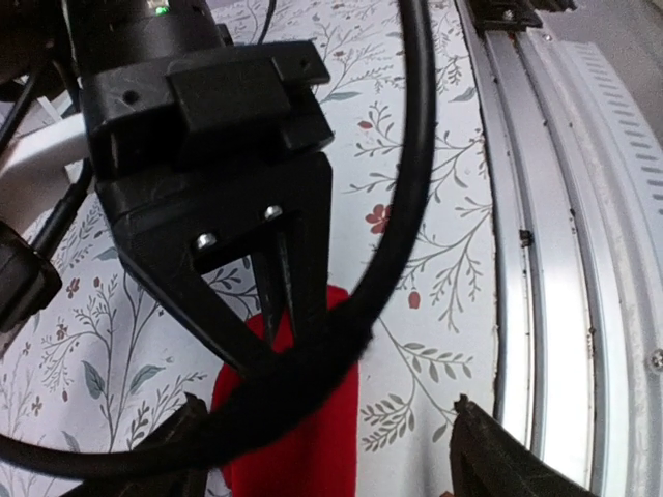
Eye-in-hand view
How far forward until the jaws are level with the metal rail at (559, 260)?
A. 6.4 cm
B. 19.2 cm
C. 3.7 cm
D. 11.1 cm
A
If I wanted my jaws lined up with the strip at (306, 460), how far would I slide sideways, in centimetres?
0.8 cm left
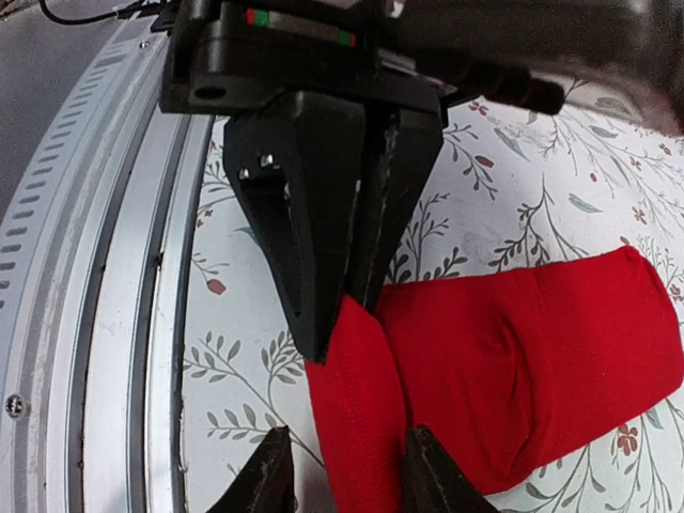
How far forward until the jaws are level with the metal rail at (108, 278)?
A. 10.5 cm
B. 3.4 cm
C. 6.0 cm
C
If I wanted my jaws lined up with the metal rail at (108, 278), how far would I slide sideways?
A. 10.6 cm right
B. 10.6 cm left
B
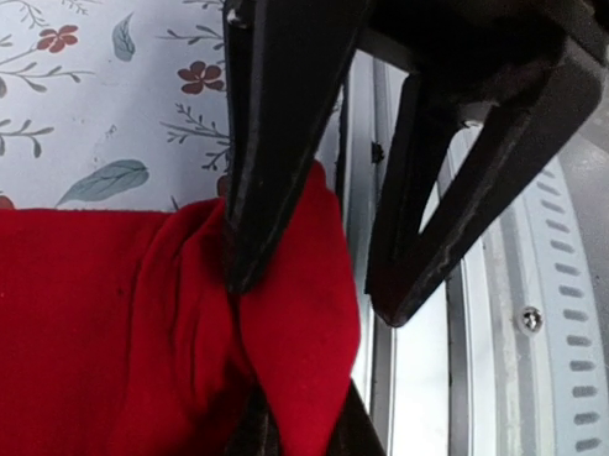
How far forward until the jaws are level with the metal rail at (409, 383), in centimetres?
1.5 cm
If I wanted my jaws lined up with the metal rail at (409, 383), how far would I slide sideways?
A. 3.2 cm left
B. 3.2 cm right
B
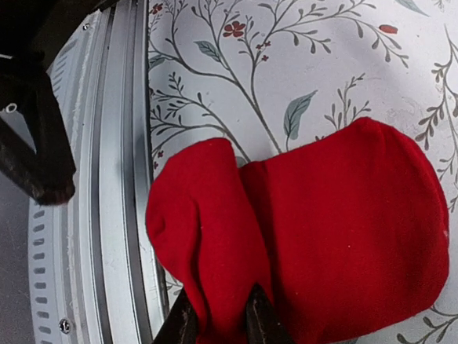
How far forward until the jaws are level with the socks at (343, 231), in centimetres?
0.8 cm
If I wanted my jaws lined up with the socks at (343, 231), how far would I slide sideways?
A. 4.6 cm right
B. 4.6 cm left
A
